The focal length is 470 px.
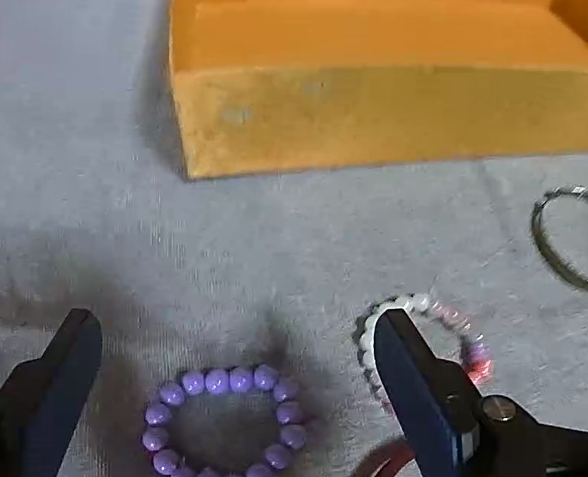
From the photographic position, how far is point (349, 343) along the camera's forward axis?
18.1cm

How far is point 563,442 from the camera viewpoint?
0.073 metres

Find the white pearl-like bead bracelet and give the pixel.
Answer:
(420, 303)

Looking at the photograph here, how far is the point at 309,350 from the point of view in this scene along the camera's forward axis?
179mm

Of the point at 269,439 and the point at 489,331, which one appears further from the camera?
the point at 489,331

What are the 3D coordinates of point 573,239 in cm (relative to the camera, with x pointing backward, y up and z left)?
(-21.2, -0.4, -14.7)

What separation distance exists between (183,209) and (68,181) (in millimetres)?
69

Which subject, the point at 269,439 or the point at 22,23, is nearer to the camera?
the point at 269,439

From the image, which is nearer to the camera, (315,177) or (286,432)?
(286,432)

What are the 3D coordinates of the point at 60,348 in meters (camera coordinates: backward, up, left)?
(-0.090, -0.025, 0.050)

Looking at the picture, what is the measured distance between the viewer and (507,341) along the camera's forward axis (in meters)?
0.180

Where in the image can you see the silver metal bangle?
[583,240]

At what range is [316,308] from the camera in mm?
190

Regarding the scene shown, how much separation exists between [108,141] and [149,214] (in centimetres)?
6.2

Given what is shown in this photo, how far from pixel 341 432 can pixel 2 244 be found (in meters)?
0.179

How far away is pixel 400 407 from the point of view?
100 millimetres

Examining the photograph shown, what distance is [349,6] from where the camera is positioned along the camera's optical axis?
1.108 feet

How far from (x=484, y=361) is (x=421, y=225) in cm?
7.3

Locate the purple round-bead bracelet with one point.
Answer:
(224,433)

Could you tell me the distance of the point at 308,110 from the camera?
0.198m
